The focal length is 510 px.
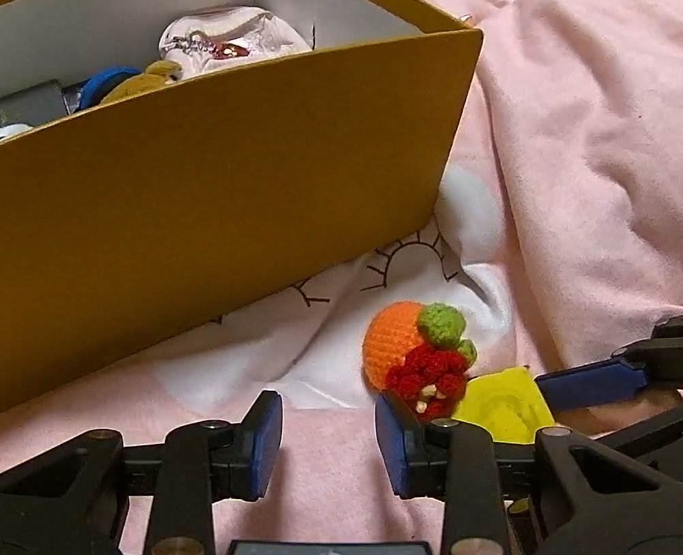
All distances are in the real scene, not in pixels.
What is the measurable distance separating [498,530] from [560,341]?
0.177m

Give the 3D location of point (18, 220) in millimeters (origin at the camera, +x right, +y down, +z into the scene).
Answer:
(-96, -17, 130)

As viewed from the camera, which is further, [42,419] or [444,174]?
[444,174]

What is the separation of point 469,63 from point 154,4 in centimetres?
22.7

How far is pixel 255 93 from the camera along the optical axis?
15.2 centimetres

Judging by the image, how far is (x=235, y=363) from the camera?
0.687 ft

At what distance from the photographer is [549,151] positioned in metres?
0.238

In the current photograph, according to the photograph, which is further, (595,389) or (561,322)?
(561,322)

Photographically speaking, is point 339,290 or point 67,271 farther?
point 339,290

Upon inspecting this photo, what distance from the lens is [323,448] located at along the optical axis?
193 millimetres

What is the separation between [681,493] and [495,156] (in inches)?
8.67

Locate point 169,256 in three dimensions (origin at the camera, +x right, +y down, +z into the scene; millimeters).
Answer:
(-63, -8, 180)

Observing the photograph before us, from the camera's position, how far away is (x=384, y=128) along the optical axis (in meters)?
0.201

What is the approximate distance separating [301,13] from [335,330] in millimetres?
205

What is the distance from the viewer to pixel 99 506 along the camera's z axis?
71 mm

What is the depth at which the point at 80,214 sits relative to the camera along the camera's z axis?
0.144 meters

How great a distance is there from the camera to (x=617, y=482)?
0.253 ft
